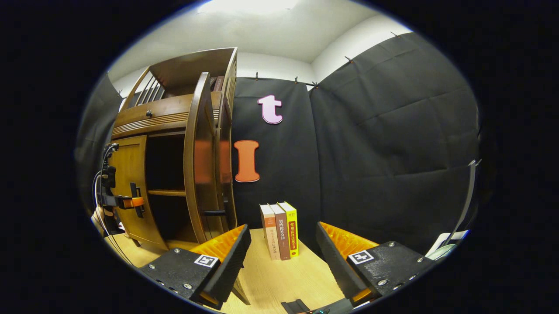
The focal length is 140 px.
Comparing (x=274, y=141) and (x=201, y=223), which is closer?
(x=201, y=223)

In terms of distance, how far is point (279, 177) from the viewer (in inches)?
42.49

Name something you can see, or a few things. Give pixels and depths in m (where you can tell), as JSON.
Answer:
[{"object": "black cloth wall", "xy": [371, 152], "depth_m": 0.758}, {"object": "cabinet", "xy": [170, 117], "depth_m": 0.367}, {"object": "light wooden tabletop", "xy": [288, 279]}]

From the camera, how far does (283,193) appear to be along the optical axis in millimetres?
1074

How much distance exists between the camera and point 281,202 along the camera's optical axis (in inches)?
41.85

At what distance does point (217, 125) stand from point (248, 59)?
243.1cm

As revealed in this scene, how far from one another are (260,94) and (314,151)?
75.5 centimetres

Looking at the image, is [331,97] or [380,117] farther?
[331,97]

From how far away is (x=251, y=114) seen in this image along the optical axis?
106.8cm

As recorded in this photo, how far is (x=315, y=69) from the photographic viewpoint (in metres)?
2.077

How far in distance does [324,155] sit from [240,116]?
78.1 cm

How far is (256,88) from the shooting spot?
112.8 centimetres

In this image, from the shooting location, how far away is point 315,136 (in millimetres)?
1199

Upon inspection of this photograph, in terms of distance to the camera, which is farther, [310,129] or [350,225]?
[310,129]

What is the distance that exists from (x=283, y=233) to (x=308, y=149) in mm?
826

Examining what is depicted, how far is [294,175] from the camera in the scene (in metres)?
1.108

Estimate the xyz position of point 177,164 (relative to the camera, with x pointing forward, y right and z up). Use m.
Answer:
(0.720, -0.659, -0.032)

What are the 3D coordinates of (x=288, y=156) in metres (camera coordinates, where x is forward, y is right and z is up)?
(1.115, 0.063, 0.035)
